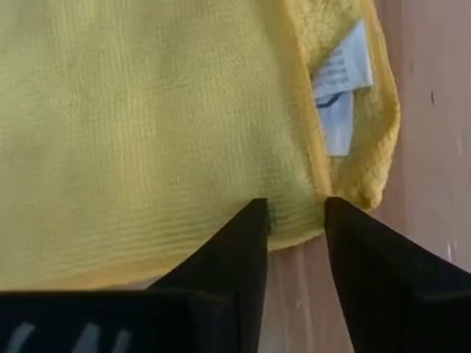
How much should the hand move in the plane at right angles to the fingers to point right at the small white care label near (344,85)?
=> 1.4 cm to the right; 3.5 cm up
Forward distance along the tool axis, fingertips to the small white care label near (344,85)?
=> 1.6 cm
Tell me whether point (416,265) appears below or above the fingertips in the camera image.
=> below
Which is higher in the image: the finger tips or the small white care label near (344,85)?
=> the small white care label near (344,85)
